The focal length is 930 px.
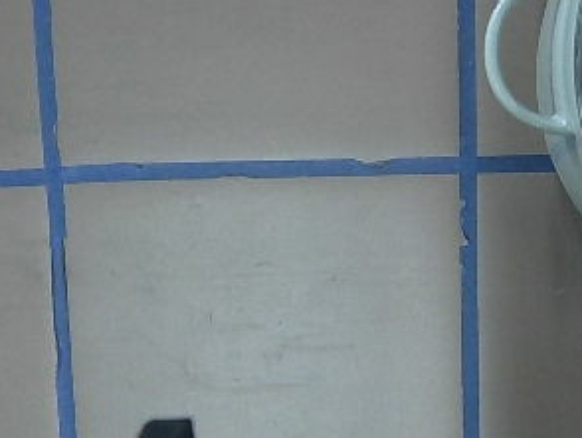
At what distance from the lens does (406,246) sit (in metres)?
0.525

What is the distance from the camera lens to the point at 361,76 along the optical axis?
1.704 feet

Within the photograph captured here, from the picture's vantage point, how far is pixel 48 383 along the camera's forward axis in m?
0.570

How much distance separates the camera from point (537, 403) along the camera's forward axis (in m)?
0.522

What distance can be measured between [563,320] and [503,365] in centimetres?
4.3

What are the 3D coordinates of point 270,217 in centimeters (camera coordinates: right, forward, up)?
(-1.1, 53.7, 0.1)

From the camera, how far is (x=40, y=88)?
1.808ft

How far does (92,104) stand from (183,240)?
93mm

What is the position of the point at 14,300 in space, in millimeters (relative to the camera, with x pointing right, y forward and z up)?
(-161, 568, -48)

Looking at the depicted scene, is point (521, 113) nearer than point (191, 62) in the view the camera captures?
Yes

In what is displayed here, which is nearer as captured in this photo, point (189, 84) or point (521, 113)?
point (521, 113)

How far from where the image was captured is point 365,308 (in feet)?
1.750

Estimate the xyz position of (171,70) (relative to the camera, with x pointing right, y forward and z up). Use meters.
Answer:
(-0.067, 0.537, 0.084)

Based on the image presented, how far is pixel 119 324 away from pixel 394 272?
16.4 cm

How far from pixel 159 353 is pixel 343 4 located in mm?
228

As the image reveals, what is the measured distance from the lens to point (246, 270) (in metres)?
0.543

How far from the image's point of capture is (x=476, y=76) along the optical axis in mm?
508

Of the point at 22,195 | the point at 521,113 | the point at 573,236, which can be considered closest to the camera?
the point at 521,113

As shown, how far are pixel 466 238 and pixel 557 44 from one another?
6.29 inches

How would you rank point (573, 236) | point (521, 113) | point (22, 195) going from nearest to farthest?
point (521, 113) < point (573, 236) < point (22, 195)

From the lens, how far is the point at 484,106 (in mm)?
509

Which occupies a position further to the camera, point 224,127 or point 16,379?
point 16,379

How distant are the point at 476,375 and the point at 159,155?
22.1 cm
